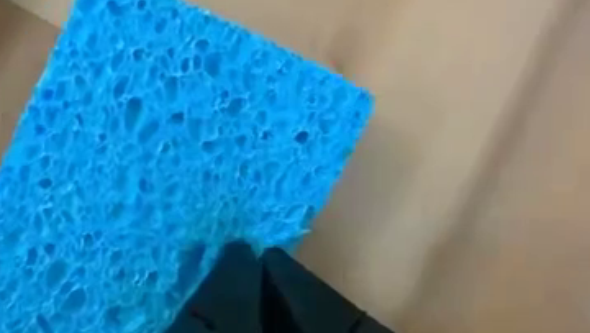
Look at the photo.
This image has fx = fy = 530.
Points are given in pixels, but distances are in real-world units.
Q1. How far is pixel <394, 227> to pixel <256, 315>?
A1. about 6.4 centimeters

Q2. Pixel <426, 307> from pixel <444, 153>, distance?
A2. about 3.7 centimeters

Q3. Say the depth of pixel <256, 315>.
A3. about 7.5 centimeters

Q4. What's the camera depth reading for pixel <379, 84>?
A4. about 13.4 centimeters

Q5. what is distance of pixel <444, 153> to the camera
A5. about 13.4 centimeters

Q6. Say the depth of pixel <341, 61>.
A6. about 13.4 centimeters

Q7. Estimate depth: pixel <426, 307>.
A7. about 13.2 centimeters

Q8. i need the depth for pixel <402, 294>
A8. about 13.1 centimeters

